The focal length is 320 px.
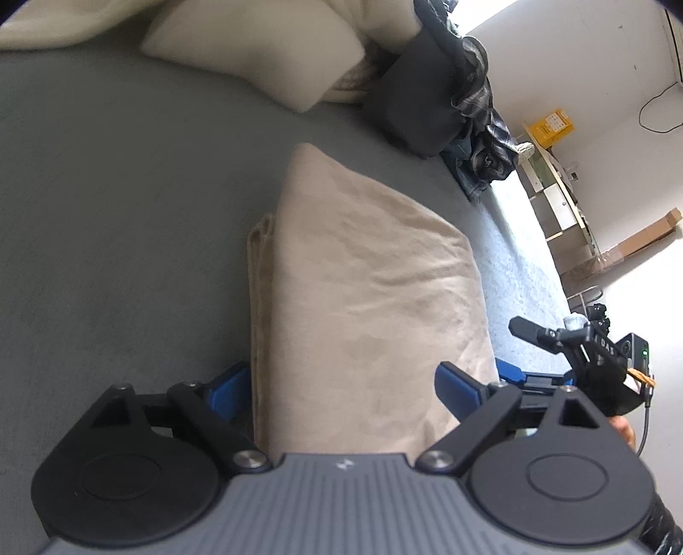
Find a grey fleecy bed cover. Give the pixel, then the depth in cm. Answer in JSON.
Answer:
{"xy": [120, 222], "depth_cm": 11.6}

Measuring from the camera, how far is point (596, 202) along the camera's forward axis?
1416 mm

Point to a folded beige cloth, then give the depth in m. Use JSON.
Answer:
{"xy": [367, 308], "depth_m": 0.151}

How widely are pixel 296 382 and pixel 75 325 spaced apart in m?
0.091

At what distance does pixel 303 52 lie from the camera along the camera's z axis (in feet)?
0.628

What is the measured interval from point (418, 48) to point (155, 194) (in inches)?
10.87

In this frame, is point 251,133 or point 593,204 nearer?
point 251,133

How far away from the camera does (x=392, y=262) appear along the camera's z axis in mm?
175

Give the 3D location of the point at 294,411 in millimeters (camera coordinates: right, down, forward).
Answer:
(-17, 42, 108)

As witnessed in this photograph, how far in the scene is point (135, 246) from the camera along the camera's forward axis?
0.119 m

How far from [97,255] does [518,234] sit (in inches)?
25.66

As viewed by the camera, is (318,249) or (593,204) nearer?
(318,249)

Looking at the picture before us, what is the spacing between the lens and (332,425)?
4.53 inches

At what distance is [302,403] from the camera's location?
111 mm

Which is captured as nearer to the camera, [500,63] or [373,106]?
[373,106]

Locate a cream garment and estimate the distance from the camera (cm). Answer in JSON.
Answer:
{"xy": [256, 56], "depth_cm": 18.1}

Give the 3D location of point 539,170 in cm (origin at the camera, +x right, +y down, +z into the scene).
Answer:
(106.0, -66.8, 140.2)

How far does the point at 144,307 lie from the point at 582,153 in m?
2.318

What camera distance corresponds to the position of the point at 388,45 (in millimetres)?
248

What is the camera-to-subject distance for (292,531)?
0.138ft
